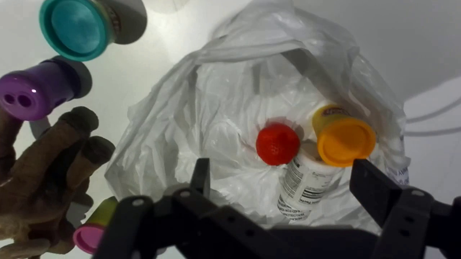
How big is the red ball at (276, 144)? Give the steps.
Actual size ~ 4.4 cm
Edge pixels: (262, 159), (292, 129)
Size in the image = sqrt((292 - 262)**2 + (159 - 129)**2) = 42 px
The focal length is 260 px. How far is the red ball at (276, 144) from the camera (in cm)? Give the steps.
Distance from the camera = focal length * actual size / size in the image = 260 * 4.4 / 42 = 27.2 cm
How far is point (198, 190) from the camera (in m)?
0.124
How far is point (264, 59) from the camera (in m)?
0.256
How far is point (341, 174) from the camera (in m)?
0.309
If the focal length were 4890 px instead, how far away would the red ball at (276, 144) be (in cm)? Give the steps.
Distance from the camera = focal length * actual size / size in the image = 4890 * 4.4 / 42 = 512.3 cm
